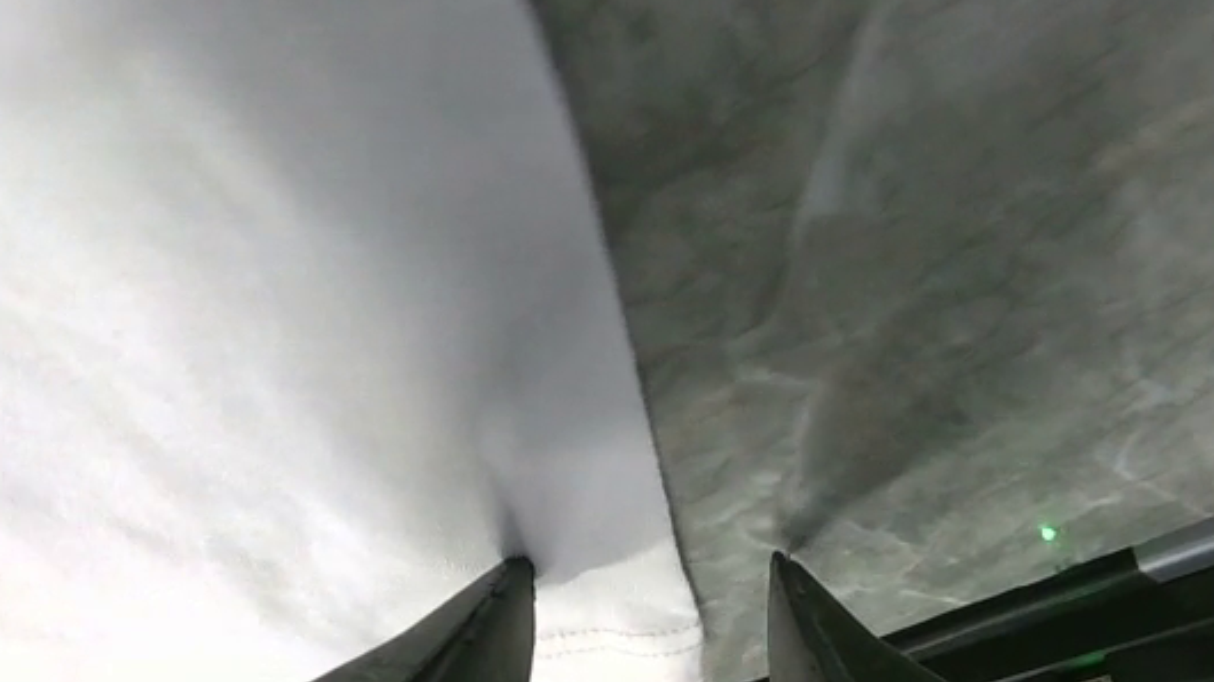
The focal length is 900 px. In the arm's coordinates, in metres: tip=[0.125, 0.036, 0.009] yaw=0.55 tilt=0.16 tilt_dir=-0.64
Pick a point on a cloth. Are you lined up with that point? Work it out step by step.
Cloth: at (282, 362)
Spot straight below the gripper: (647, 569)
Error right in the picture ~ -0.037 m
Error up in the picture ~ 0.060 m
Picture right, in the arm's axes = (cos(yaw), sin(yaw)) = (cos(0.55), sin(0.55)) = (0.853, 0.523)
Picture up, in the arm's axes = (-sin(yaw), cos(yaw)) = (-0.523, 0.853)
Move = error right * picture right + error up * picture up = -0.037 * (0.853, 0.523) + 0.060 * (-0.523, 0.853) = (-0.063, 0.032) m
Goal = tip + move = (0.125, 0.036) + (-0.063, 0.032) = (0.062, 0.068) m
Length of the move = sqrt((-0.063)**2 + 0.032**2) = 0.071 m
Lined up (within 0.02 m)? 0.071 >= 0.02, so no
